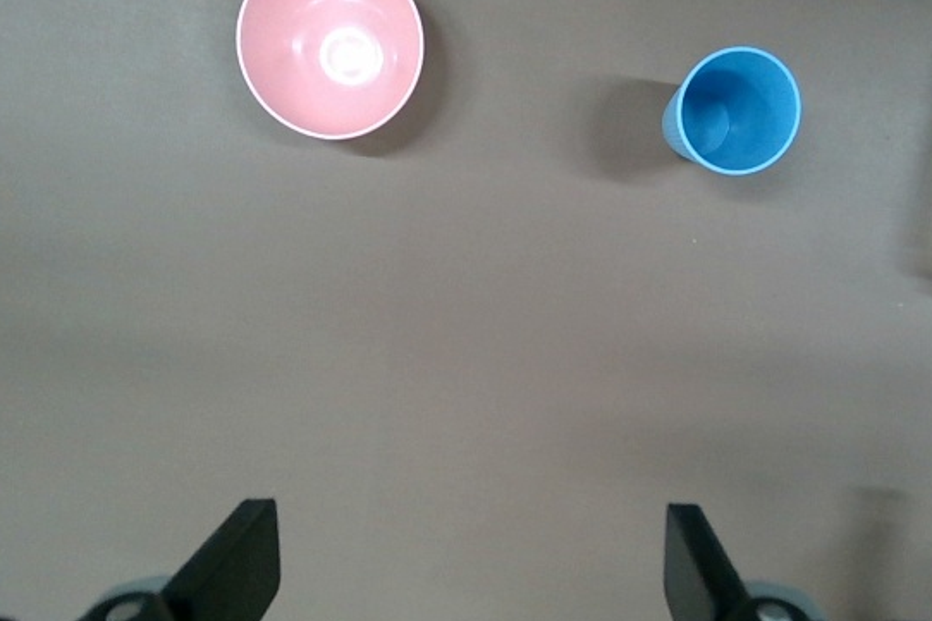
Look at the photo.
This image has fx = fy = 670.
Relative to the TCP, is the tall blue cup near column 738, row 110 off to the right? Return JSON.

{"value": true}

Given the gripper's current pointing direction, how far ahead of the fingertips is the tall blue cup near column 738, row 110 in inches? A rough figure will do. Return JSON.

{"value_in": 15}

Robot, how far up or down in your own frame do you need to shift to line up with the tall blue cup near column 738, row 110 in inches? A rough figure will do. Return JSON. Count down as positive.

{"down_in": -6}

